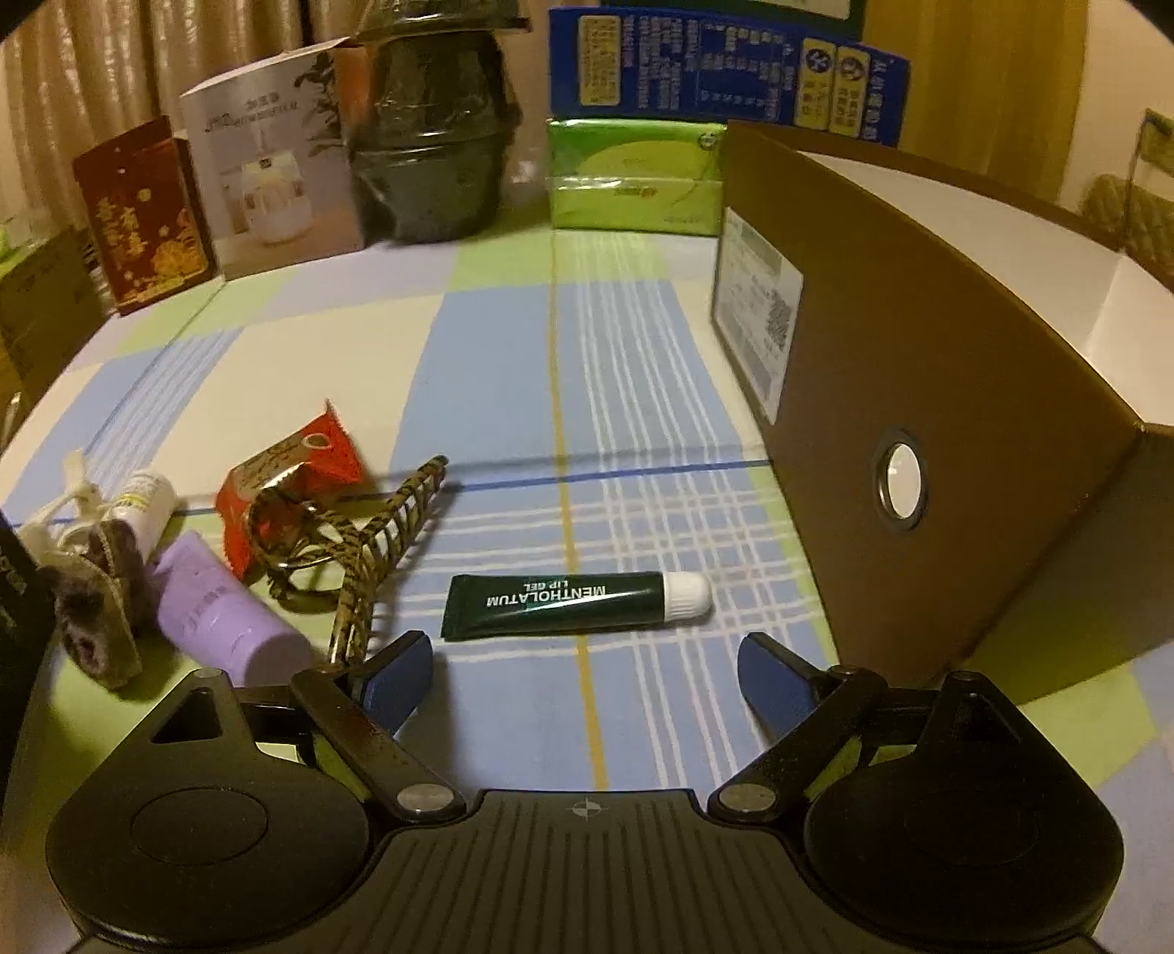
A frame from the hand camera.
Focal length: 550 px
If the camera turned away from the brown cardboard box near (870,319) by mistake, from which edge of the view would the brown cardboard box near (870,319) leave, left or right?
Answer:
Right
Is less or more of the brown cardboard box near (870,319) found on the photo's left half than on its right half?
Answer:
Less
